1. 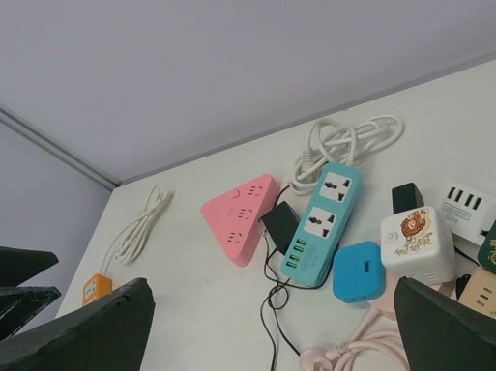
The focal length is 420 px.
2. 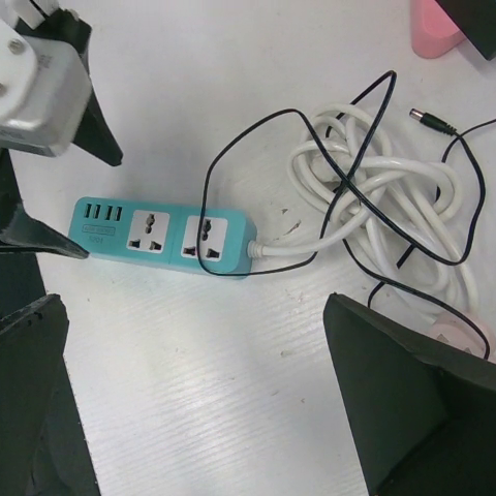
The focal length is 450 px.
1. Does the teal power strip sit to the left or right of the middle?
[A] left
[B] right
A
